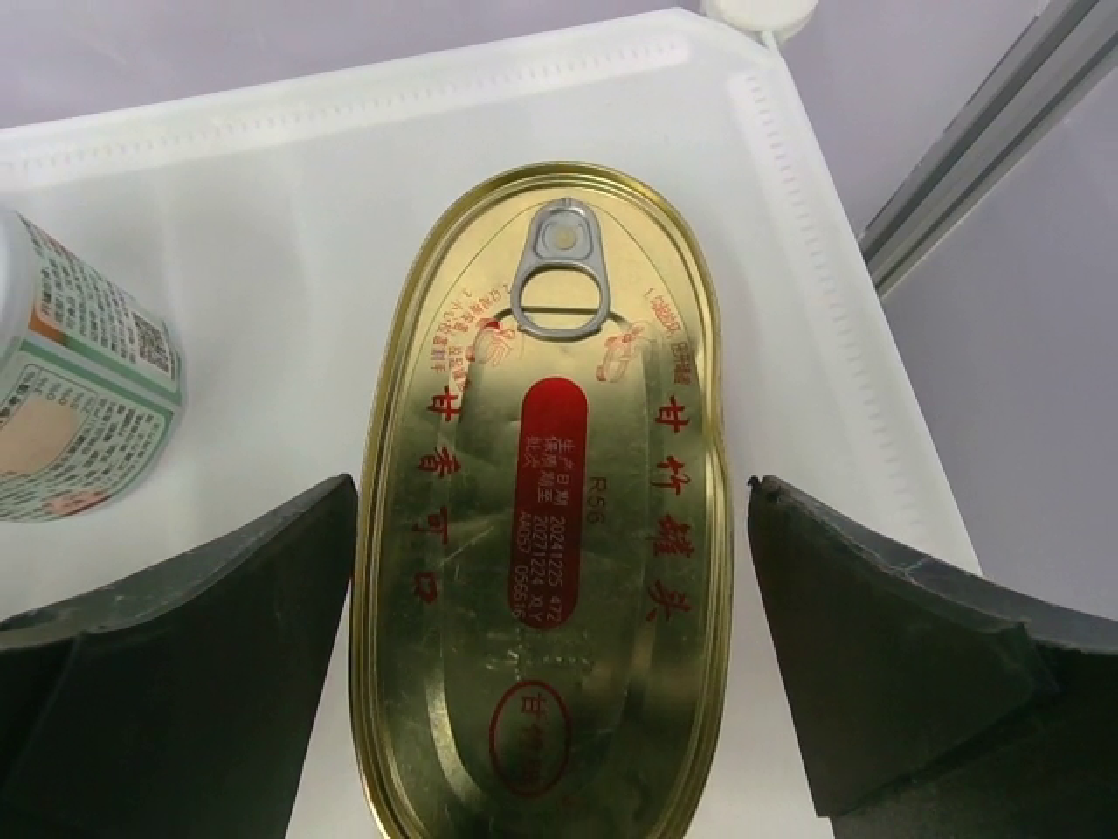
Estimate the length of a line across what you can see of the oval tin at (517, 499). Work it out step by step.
True size ≈ 7.2 cm
Opposite edges: (364, 499), (727, 499)
Size in pixels = 727 - 364 = 363 px
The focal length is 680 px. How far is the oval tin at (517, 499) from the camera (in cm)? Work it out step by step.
Distance = focal length × true size / size in pixels = 680 × 7.2 / 363 = 13.5 cm
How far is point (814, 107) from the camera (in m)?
0.329
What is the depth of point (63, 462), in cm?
14.7
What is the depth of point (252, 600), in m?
0.098
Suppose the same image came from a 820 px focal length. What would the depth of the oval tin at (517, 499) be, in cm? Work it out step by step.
Distance = focal length × true size / size in pixels = 820 × 7.2 / 363 = 16.3 cm
